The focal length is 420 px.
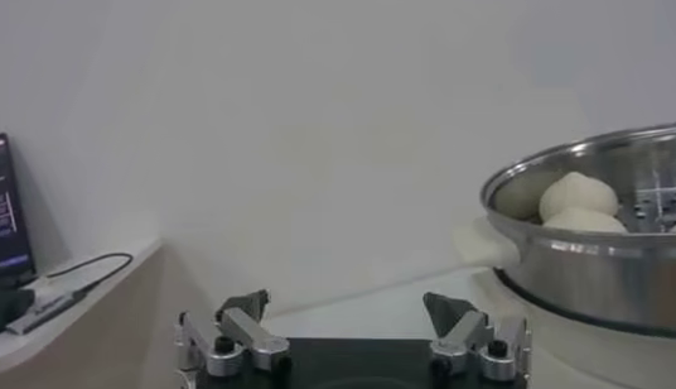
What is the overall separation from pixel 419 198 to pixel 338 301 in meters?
0.23

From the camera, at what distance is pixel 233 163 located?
708 mm

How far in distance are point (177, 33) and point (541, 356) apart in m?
0.67

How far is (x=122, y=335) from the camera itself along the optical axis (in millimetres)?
805

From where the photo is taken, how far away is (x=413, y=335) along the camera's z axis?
0.60 metres

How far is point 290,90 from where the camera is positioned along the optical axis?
2.210ft

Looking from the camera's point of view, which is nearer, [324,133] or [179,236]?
[324,133]

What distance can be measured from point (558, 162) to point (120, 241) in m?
0.72

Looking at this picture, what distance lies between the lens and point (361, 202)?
711 millimetres

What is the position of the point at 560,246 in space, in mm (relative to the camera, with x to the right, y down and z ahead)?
(166, 39, 309)

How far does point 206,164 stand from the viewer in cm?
71.1

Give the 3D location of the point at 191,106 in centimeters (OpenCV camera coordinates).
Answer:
(-24.5, -14.6, 68.9)

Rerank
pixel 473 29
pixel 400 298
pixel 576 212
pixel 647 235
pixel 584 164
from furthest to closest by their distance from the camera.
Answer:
pixel 400 298 > pixel 473 29 > pixel 584 164 > pixel 576 212 > pixel 647 235

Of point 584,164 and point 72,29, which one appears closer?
point 584,164

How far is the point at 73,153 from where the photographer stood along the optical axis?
71.8cm

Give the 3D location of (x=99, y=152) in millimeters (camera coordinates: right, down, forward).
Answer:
(-417, -74, 715)

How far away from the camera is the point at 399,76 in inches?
25.95

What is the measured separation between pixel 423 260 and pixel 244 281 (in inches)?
12.84

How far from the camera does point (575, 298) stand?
1.026 ft

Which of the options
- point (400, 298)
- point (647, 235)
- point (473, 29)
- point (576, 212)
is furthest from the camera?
point (400, 298)

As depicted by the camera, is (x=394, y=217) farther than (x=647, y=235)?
Yes

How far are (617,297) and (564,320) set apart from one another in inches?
1.93

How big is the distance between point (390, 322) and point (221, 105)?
0.44 metres
